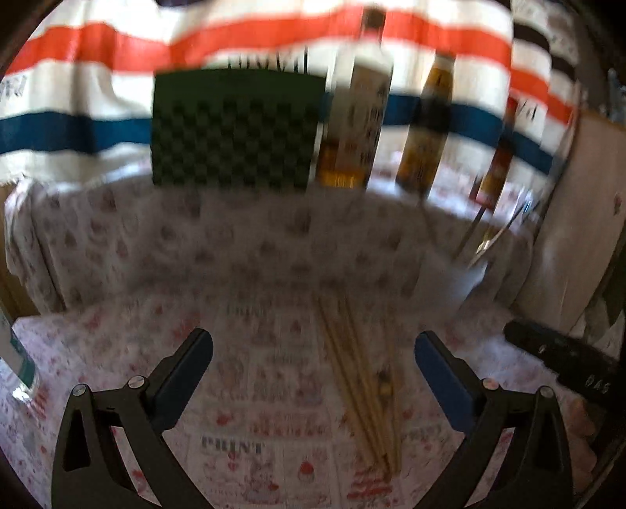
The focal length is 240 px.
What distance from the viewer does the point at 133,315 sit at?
242 millimetres

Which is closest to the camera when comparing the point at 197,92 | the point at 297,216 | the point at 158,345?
the point at 197,92

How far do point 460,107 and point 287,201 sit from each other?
29.5 cm

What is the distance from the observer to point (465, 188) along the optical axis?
0.412 meters

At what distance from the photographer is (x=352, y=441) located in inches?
6.54

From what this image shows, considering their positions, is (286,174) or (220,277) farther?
(220,277)

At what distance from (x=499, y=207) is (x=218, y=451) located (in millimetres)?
644

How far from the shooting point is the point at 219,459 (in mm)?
133

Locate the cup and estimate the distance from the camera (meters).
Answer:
(475, 270), 0.257 meters

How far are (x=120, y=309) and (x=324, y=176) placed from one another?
0.330 metres

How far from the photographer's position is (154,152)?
191mm

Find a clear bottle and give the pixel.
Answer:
(20, 364)

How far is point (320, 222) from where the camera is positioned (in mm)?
290

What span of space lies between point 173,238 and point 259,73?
21.3 cm

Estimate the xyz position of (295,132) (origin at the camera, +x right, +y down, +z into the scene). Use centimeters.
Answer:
(-1.6, -12.5, 20.8)

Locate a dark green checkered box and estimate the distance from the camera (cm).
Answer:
[235, 129], 19.7 cm

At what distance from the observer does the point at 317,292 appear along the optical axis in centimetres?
33.7

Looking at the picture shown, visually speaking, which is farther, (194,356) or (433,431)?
(433,431)

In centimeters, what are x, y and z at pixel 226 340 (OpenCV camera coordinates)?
(-9.3, 8.6, 24.2)

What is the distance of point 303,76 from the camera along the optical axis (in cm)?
17.4
